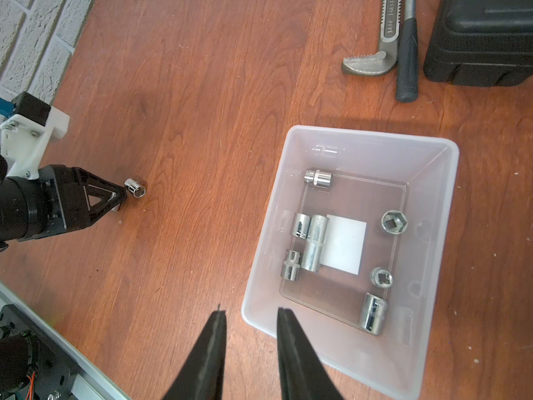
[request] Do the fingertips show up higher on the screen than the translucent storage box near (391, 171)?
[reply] no
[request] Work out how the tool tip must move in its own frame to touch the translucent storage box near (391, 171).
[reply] 4.6 inches right, 0.8 inches up and 4.7 inches forward
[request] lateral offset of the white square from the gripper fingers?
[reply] 3.4 inches right
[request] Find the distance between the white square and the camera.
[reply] 8.4 inches
